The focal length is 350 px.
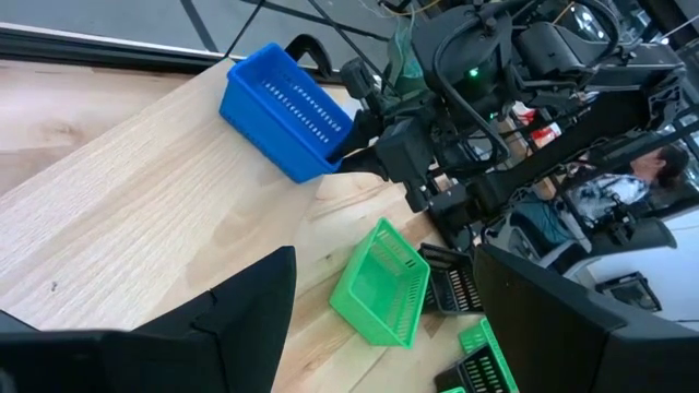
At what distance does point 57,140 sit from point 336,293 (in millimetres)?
331

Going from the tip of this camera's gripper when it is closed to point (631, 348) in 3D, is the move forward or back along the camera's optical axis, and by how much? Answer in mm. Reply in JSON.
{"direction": "back", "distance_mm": 56}

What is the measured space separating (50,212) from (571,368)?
32.5 centimetres

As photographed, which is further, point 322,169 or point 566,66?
point 322,169

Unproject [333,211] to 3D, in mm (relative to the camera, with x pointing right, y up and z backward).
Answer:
(-29, -16, -544)

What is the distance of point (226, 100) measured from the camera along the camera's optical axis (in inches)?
15.42

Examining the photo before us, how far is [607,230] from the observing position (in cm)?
178.7

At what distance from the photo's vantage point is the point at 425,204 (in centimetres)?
42.2

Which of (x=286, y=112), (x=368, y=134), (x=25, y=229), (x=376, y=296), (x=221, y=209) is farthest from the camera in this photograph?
(x=376, y=296)

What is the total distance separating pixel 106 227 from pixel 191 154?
11.4 centimetres

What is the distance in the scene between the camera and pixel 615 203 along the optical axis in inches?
73.09

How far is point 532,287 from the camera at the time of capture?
0.077 m

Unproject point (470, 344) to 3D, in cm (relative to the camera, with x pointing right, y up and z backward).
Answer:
(19.8, -24.3, -59.3)

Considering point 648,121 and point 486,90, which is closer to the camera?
point 486,90

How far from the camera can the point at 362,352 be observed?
0.449 metres

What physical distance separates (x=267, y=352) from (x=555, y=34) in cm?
38.2

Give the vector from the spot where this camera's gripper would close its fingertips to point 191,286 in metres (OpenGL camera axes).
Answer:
(-0.147, -0.054, -0.190)

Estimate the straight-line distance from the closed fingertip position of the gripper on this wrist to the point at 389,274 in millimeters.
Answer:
462

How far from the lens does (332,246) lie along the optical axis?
507 mm

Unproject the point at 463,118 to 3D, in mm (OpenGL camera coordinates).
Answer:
(109, 81, -349)

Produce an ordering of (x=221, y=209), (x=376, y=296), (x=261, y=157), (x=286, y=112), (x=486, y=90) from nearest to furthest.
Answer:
(x=486, y=90)
(x=221, y=209)
(x=261, y=157)
(x=286, y=112)
(x=376, y=296)

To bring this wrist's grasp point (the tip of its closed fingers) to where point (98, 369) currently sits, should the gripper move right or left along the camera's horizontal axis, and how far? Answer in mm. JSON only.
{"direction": "left", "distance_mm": 36}

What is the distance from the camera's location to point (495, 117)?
0.352 m

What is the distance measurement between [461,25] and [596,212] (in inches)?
78.97

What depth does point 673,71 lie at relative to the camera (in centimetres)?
40.0

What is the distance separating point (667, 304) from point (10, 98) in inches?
201.83

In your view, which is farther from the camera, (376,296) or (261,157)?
(376,296)
